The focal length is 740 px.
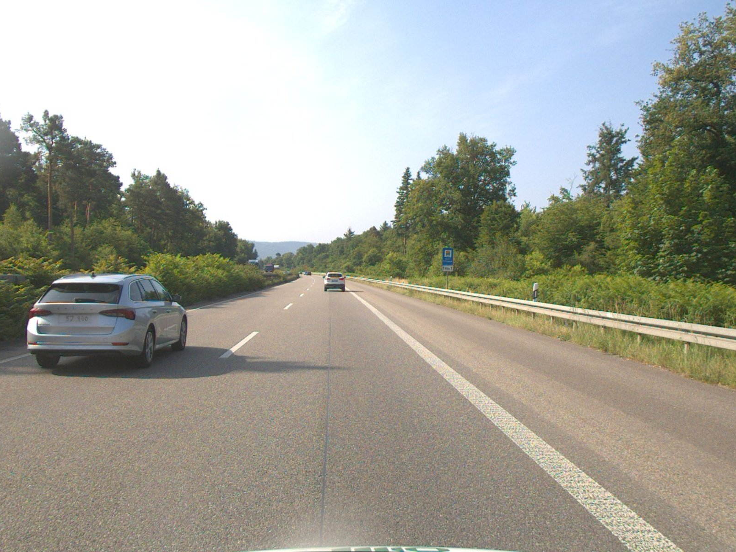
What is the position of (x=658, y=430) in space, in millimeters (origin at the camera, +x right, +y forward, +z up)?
(2880, 7456, -1466)

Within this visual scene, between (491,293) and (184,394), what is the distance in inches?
961

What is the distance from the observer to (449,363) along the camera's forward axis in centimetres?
1289

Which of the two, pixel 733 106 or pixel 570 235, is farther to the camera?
pixel 570 235

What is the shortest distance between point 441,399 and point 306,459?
130 inches

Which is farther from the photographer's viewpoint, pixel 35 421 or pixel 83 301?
pixel 83 301

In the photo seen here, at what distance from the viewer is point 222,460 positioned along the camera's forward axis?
6.00 metres

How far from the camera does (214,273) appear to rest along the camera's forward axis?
4265 cm

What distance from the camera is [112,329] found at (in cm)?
989

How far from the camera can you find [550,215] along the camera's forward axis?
78479 mm

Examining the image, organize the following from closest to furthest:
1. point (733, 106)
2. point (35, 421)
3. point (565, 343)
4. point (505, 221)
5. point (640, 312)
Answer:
point (35, 421)
point (640, 312)
point (565, 343)
point (733, 106)
point (505, 221)

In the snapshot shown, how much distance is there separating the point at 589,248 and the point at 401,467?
2828 inches

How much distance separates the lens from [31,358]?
9.17m

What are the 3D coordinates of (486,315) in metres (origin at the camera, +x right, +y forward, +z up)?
(4.32, 27.18, -1.38)

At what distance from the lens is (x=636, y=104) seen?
50209 mm

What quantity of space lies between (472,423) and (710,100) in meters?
43.3

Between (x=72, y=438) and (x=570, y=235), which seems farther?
(x=570, y=235)

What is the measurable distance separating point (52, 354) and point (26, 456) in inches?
134

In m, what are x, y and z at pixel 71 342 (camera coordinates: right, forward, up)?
(-3.75, 9.35, -0.80)

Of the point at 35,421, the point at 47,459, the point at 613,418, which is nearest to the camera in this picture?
the point at 47,459

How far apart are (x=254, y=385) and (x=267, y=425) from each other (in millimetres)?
2855

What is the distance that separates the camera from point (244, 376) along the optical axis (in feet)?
35.9

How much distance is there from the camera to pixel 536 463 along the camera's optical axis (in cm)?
608
